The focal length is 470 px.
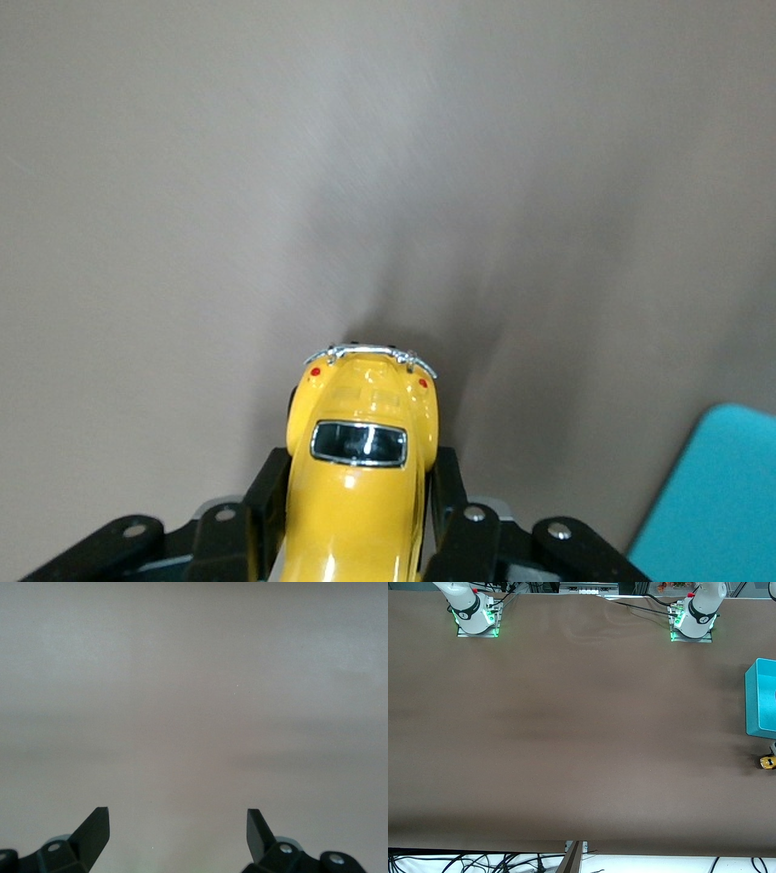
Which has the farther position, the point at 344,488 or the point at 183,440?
the point at 183,440

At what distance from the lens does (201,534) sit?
104mm

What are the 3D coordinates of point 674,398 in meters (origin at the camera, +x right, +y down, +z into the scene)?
(0.115, 0.041, 0.189)

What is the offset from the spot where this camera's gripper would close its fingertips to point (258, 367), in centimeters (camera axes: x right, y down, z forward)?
(-4.4, -3.3, 2.7)

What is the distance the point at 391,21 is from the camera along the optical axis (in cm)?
17.9

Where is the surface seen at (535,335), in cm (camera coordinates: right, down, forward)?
(5.8, 1.6, 18.8)

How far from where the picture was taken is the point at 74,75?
0.18 meters

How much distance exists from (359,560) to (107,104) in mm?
188

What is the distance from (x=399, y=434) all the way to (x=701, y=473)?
0.453 ft

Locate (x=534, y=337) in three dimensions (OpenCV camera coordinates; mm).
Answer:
(58, 16, 188)

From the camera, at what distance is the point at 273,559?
0.13 meters

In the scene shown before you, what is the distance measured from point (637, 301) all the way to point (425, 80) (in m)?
0.12

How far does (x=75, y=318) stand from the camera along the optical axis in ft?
0.62

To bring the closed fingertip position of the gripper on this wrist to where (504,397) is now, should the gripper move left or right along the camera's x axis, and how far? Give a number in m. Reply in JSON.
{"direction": "right", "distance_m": 0.056}

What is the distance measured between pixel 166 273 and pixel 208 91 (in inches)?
2.89

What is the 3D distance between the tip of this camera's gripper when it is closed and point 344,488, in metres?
0.04

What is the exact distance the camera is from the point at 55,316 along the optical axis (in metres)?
0.19

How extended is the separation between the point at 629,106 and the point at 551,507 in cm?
16.4

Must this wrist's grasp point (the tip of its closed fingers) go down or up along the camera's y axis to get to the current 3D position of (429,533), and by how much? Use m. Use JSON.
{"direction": "down", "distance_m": 0.024}

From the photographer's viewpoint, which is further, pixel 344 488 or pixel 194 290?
pixel 194 290

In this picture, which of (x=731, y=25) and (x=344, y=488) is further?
(x=731, y=25)

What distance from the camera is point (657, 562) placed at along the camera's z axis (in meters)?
0.19

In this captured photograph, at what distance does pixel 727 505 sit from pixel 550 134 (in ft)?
0.54

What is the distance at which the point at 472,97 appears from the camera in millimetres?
181

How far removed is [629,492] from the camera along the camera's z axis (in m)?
0.19
